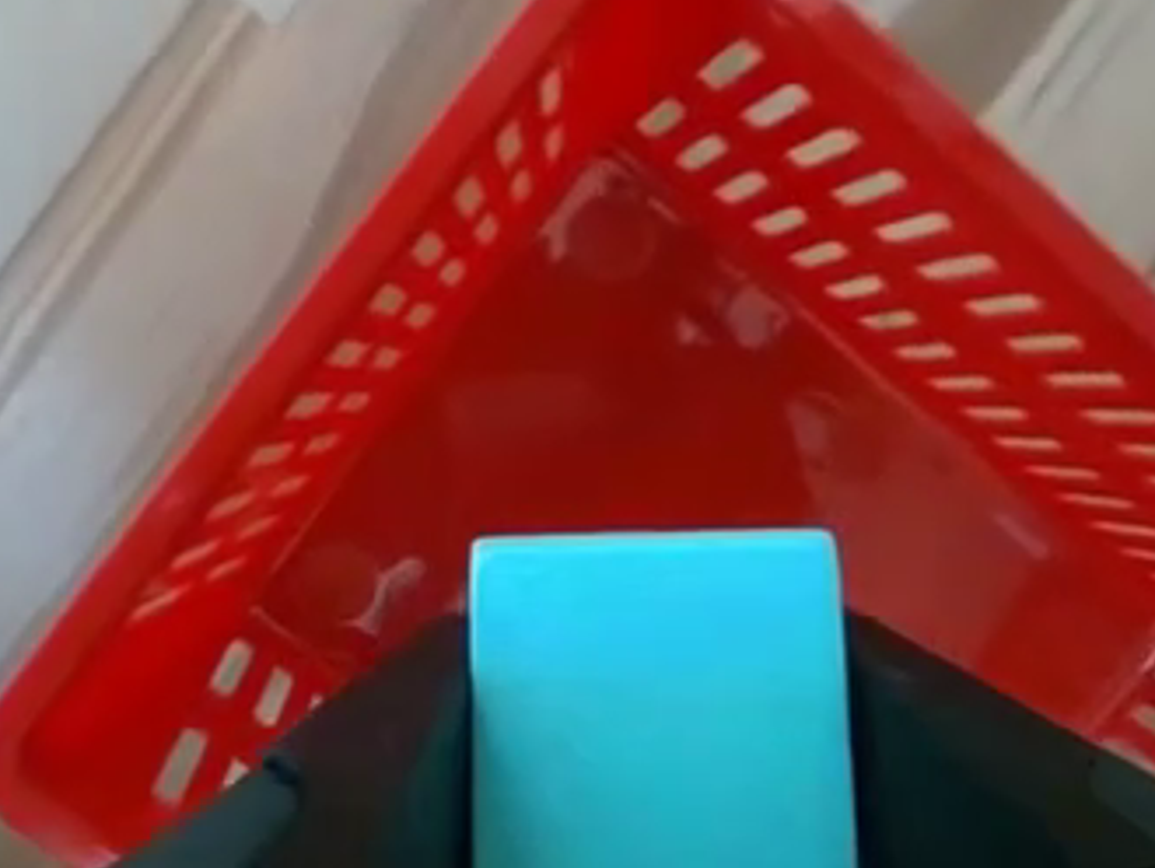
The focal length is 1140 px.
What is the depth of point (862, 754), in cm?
8.9
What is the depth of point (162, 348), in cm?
16.2
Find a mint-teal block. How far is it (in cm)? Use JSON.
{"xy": [663, 761], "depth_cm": 8.7}
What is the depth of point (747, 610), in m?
0.090
